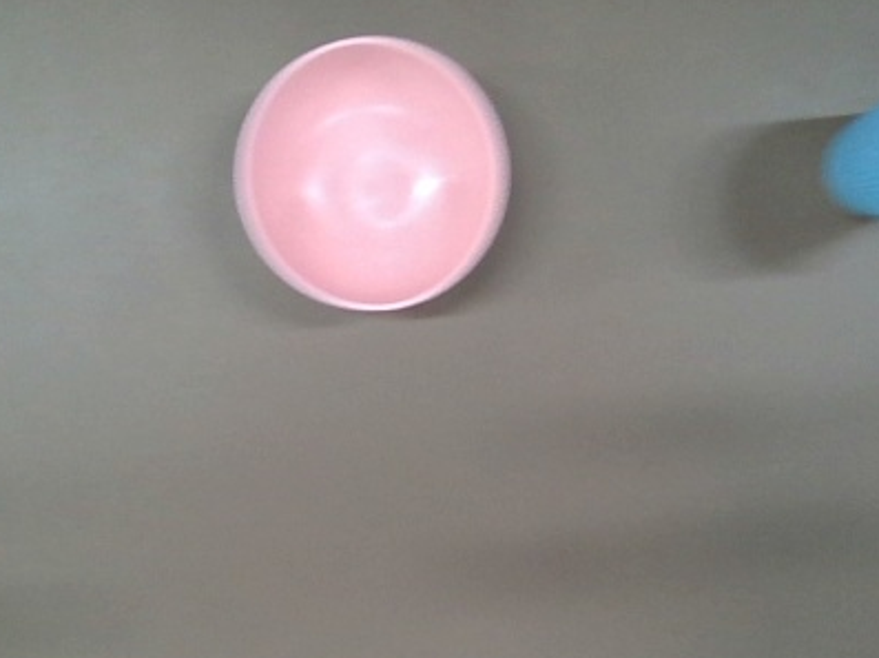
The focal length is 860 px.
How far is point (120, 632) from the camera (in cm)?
54.7
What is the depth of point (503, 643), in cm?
54.4
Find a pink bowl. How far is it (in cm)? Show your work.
Pixel: (375, 156)
Edges: (235, 173), (508, 173)
Size in the image = 508 - 235 = 273 px
Actual size: about 14.1 cm
Distance from the camera = focal length * actual size / size in the image = 860 * 14.1 / 273 = 44.4 cm
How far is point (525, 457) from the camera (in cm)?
52.1
